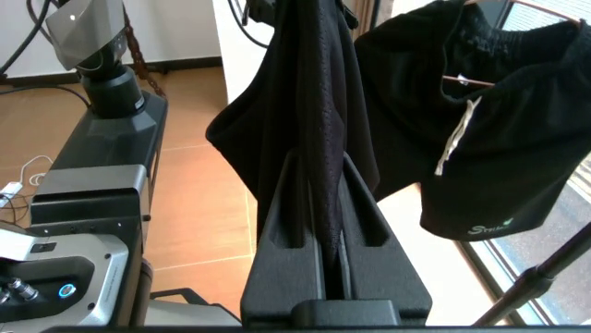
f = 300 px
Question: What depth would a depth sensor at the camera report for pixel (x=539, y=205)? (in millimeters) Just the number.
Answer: 576

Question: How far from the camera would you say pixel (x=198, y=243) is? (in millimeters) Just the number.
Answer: 1295

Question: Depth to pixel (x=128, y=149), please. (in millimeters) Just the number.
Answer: 499

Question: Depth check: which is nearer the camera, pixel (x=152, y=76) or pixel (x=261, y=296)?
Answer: pixel (x=261, y=296)

